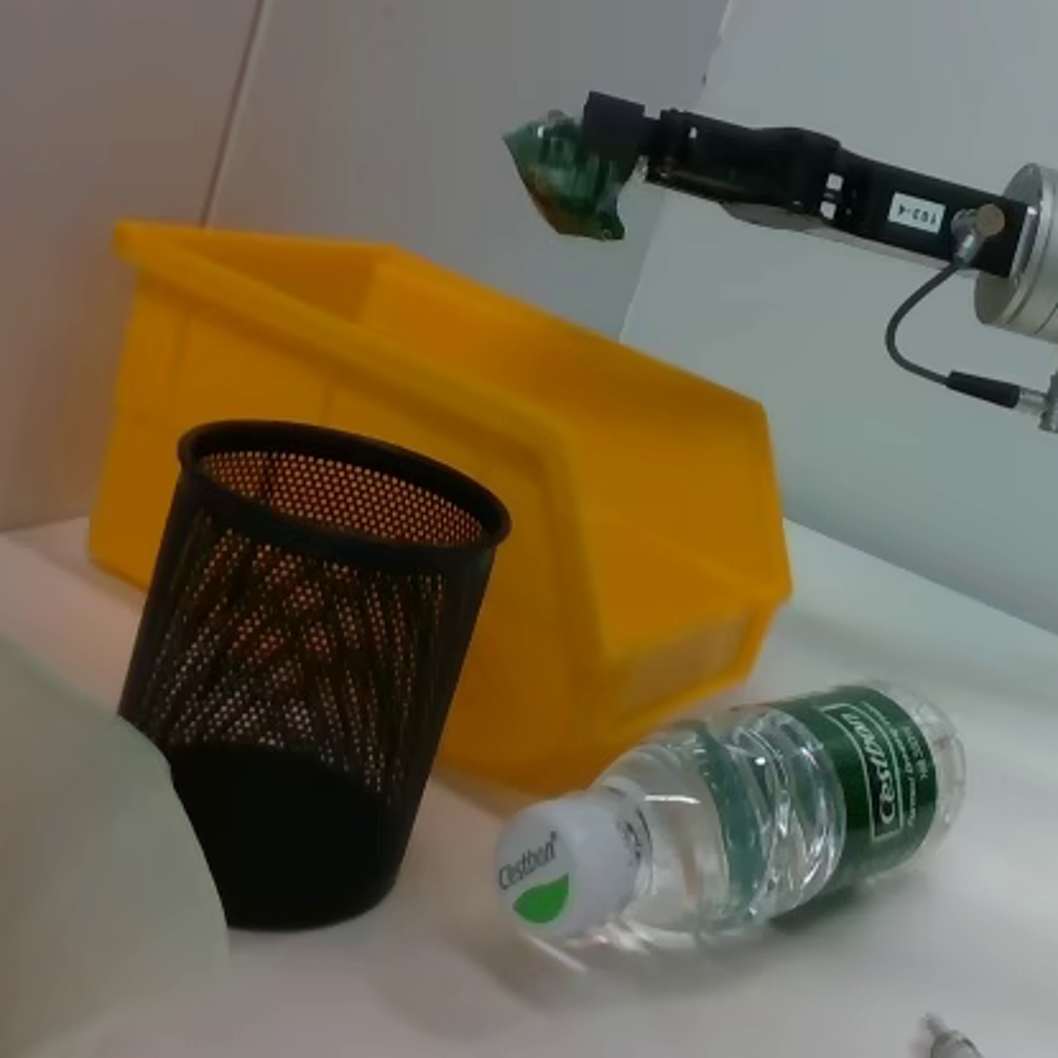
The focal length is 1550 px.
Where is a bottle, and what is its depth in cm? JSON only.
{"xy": [743, 814], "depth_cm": 42.4}
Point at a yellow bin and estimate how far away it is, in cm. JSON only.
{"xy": [641, 579], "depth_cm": 58.1}
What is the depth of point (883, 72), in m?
0.907
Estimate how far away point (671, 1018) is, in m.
0.401
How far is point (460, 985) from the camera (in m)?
0.385
